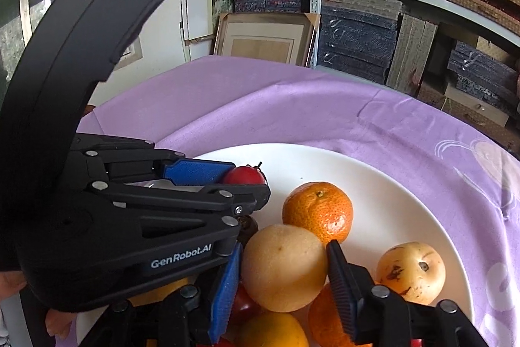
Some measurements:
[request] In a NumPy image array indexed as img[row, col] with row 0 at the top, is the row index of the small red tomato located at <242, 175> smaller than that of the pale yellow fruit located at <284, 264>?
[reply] Yes.
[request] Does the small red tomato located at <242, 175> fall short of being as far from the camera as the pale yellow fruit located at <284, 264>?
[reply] No.
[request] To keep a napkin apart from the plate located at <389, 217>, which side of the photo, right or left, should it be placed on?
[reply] Left.
